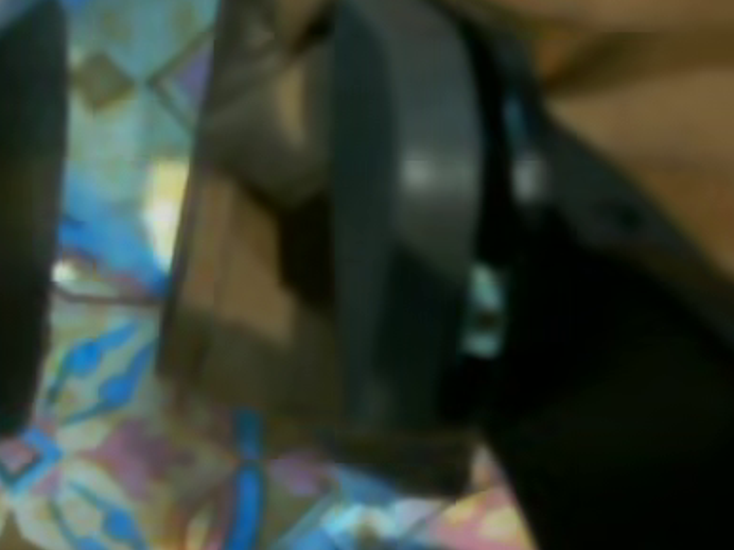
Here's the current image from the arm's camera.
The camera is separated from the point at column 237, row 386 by 172 millimeters.
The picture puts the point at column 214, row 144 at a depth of 154 millimeters.
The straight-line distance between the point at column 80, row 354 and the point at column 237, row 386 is 27 millimeters.
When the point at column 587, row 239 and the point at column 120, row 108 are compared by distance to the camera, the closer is the point at column 587, row 239.
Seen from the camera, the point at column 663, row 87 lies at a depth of 137 millimeters.
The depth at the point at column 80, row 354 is 170 millimeters.
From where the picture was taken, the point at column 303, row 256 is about 160 millimeters away.
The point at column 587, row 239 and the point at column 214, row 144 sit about 81 millimeters from each other.
